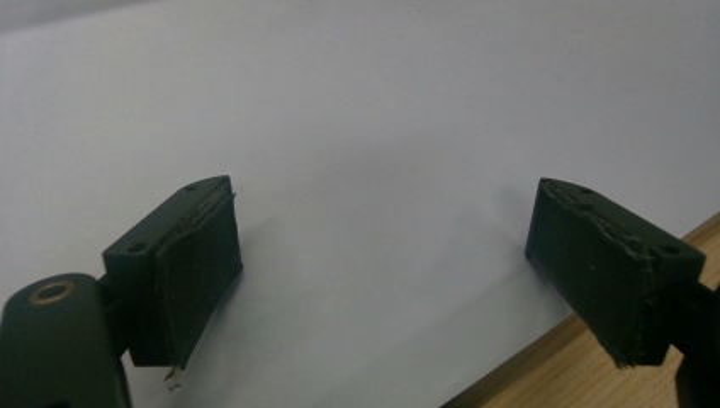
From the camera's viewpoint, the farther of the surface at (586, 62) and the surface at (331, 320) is the surface at (586, 62).
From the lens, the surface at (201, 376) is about 85 millimeters away.
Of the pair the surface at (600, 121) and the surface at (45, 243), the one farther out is the surface at (600, 121).
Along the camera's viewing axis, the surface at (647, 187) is 120 millimeters out.
